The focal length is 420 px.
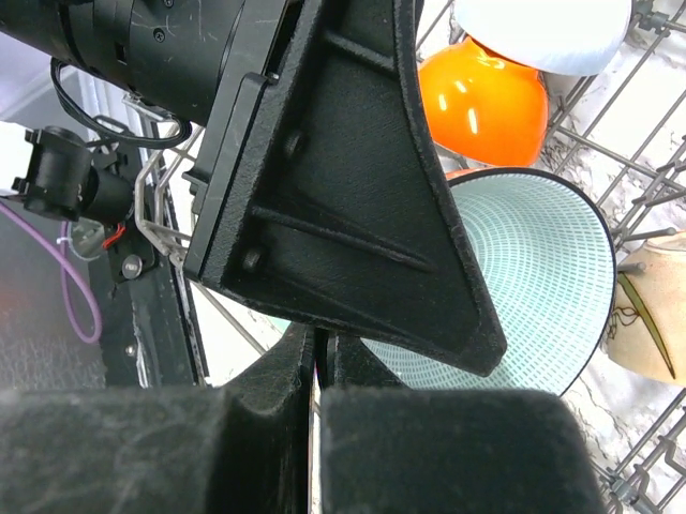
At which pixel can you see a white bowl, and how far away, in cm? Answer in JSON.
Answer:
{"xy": [541, 31], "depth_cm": 26.1}

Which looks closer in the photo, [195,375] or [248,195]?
[248,195]

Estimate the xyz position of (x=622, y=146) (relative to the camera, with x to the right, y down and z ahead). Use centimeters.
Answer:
(23.3, -9.6, 35.1)

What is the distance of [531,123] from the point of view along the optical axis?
0.28 m

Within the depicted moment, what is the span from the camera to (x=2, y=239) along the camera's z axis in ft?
2.01

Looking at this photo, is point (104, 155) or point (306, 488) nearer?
point (306, 488)

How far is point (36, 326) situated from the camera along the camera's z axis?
559mm

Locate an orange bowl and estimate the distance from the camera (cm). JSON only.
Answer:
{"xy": [482, 103], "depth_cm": 27.6}

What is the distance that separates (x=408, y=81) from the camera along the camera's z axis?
85 mm

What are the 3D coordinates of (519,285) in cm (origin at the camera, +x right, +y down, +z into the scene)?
(7.2, 1.1, 17.4)

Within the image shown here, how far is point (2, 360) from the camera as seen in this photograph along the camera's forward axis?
1.878 ft

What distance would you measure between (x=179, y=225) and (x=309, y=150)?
17.75 inches

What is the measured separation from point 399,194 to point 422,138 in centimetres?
1.5

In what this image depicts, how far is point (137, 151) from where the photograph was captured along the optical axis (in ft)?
1.76

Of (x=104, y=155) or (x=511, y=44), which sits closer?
(x=511, y=44)

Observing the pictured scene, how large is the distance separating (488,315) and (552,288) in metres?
0.07

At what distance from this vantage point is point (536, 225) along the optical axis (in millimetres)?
155

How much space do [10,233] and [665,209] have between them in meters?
0.80

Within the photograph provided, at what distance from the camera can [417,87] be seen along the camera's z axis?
86 mm
